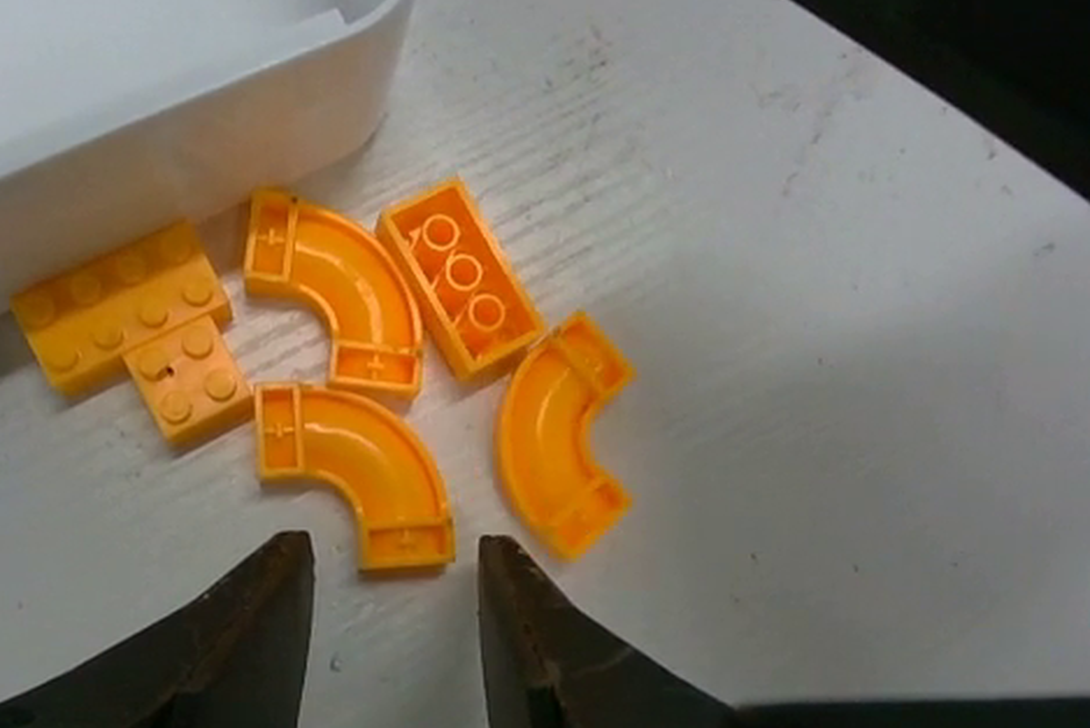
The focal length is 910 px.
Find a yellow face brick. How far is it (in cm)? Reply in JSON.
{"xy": [89, 315], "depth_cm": 14.7}
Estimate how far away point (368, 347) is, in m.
0.154
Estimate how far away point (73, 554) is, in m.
0.151
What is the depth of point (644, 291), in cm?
17.3
